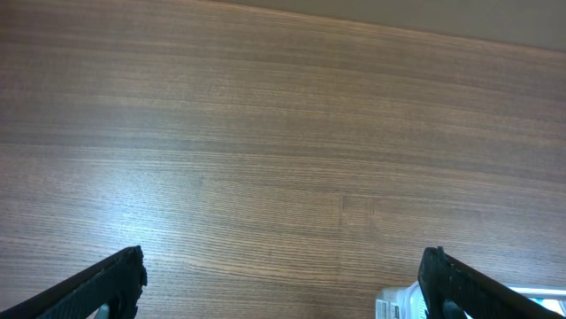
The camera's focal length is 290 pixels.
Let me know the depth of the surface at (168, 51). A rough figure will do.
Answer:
around 40cm
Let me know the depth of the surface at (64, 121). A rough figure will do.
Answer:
around 35cm
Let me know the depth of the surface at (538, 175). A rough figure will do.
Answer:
around 37cm
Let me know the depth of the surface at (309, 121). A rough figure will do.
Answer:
around 37cm
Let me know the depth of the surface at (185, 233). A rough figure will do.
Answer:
around 31cm
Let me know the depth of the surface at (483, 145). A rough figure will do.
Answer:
around 38cm
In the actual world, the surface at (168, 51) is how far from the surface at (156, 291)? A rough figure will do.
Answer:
around 31cm
